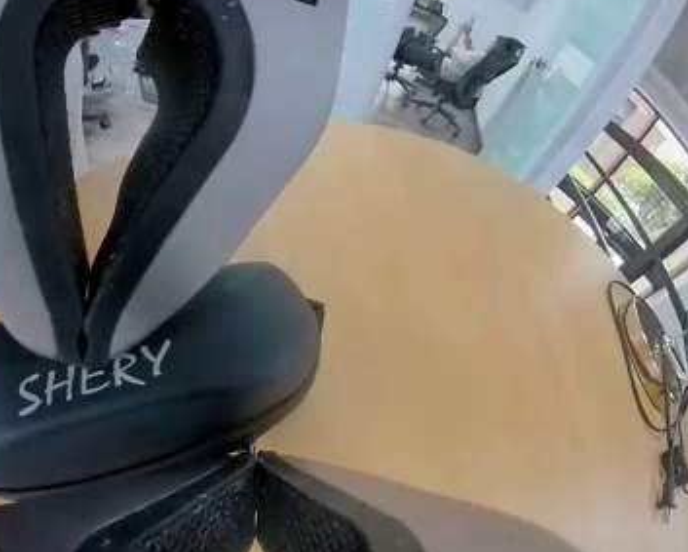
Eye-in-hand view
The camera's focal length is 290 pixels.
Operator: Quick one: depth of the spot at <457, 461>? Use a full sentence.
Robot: The distance from the camera to the spot at <457, 461> comes out to 5.8in.
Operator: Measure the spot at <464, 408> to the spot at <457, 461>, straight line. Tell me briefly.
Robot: The spot at <464, 408> and the spot at <457, 461> are 1.3in apart.
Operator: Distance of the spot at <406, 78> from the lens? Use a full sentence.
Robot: The z-distance from the camera to the spot at <406, 78> is 107.1in.
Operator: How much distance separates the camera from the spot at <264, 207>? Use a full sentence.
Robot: Seen from the camera, the spot at <264, 207> lies at a depth of 3.2in.
